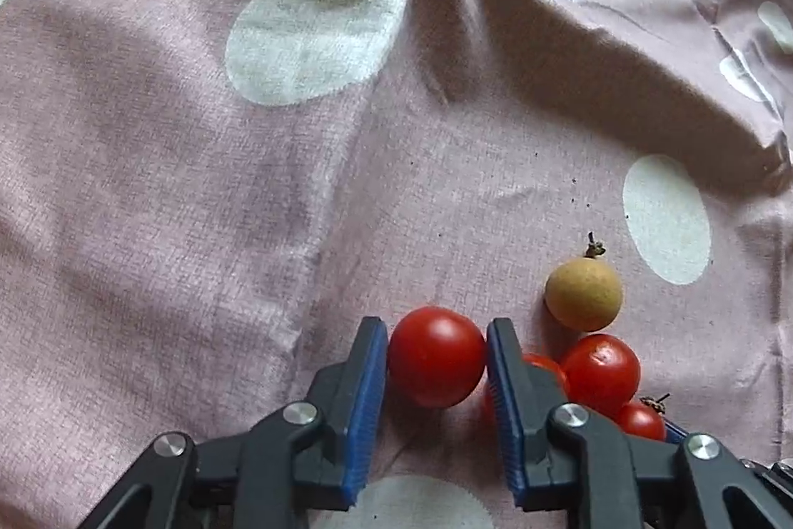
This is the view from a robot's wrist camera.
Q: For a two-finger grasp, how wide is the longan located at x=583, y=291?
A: 27 mm
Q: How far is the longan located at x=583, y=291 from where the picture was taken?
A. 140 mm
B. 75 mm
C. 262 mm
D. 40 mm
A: A
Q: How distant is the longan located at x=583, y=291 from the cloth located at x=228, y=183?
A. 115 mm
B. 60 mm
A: A
